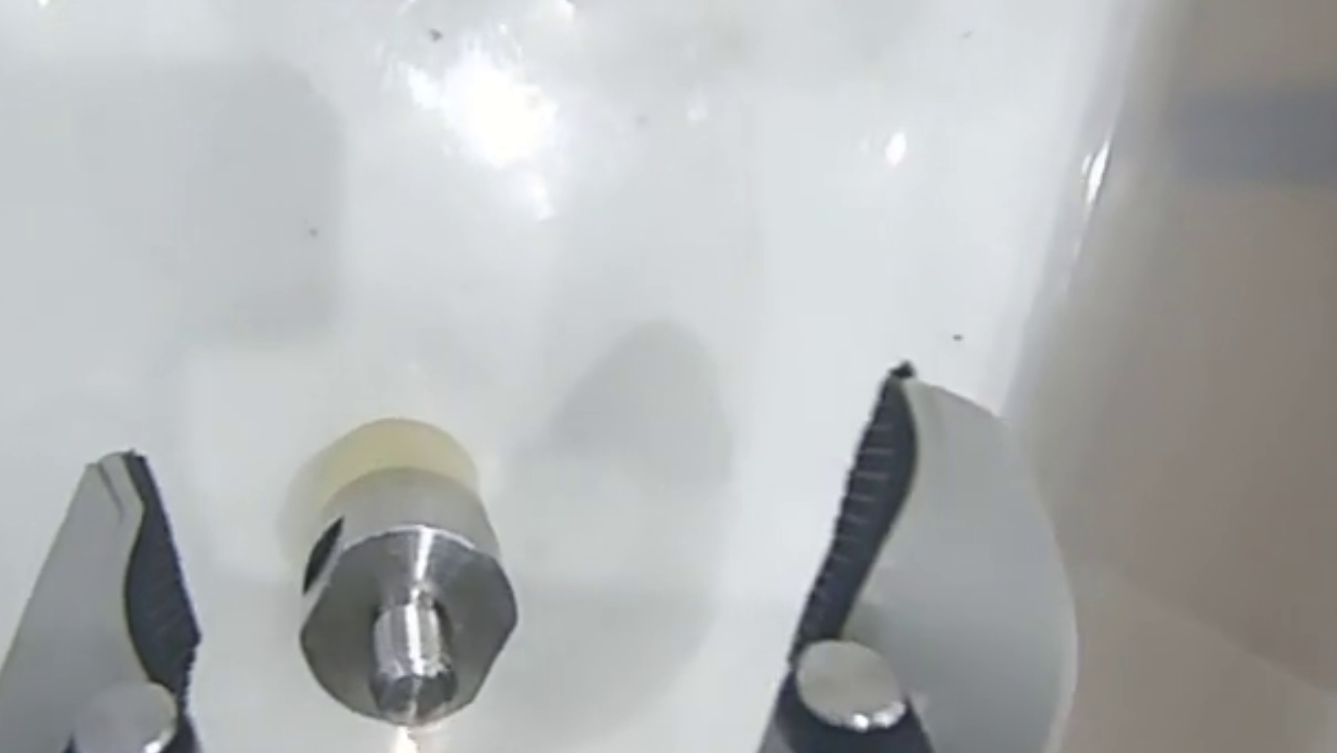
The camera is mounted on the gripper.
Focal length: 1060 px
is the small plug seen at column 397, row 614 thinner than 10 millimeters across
No.

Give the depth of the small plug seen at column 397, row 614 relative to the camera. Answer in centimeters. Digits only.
11.7

